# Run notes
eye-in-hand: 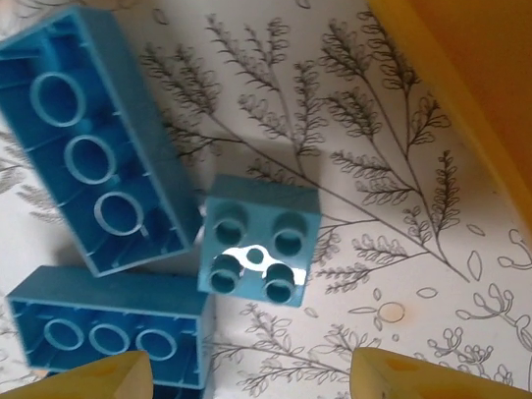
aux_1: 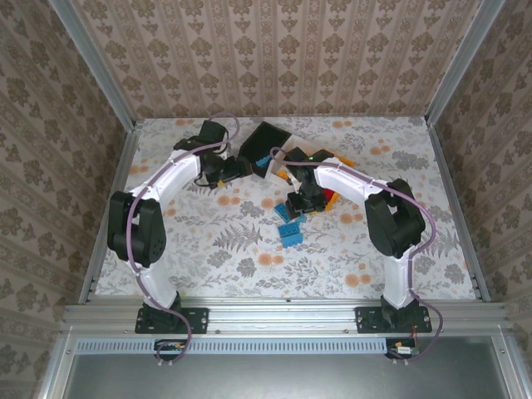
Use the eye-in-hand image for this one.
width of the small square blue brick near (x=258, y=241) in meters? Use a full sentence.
To grasp the small square blue brick near (x=258, y=241), the gripper must open about 0.030 meters.
